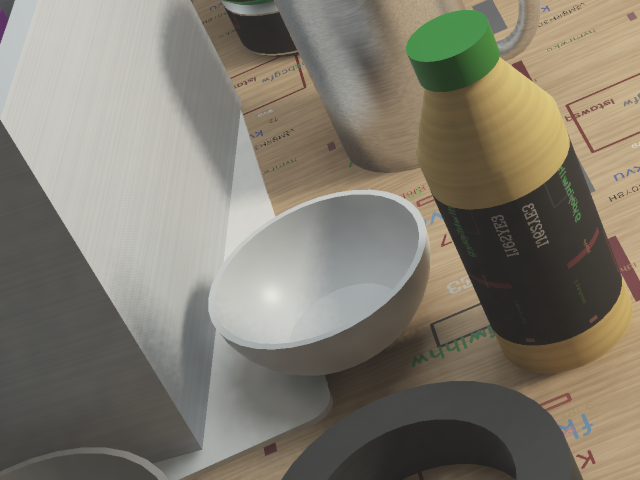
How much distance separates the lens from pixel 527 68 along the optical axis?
814 millimetres

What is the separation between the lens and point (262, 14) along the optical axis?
2.939ft

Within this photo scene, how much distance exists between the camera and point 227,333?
67.4 centimetres

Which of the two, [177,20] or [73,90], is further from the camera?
[177,20]

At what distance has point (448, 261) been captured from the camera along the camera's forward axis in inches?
28.40

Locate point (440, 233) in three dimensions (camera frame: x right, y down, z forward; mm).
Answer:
(52, -3, 739)

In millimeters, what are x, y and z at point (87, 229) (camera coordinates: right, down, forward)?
(-87, -4, 637)

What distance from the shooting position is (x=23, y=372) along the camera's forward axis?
0.661 m

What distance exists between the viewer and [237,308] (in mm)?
708

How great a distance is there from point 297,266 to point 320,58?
0.099 m

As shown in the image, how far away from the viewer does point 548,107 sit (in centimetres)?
59.7

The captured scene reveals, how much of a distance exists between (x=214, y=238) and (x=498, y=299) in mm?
191

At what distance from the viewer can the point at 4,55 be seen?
24.79 inches

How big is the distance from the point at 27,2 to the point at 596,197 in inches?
9.78

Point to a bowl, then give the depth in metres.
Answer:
(324, 283), 0.726 metres

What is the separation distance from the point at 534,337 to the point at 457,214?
2.42 inches

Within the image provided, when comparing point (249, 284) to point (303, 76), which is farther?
point (303, 76)

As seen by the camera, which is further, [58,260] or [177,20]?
[177,20]
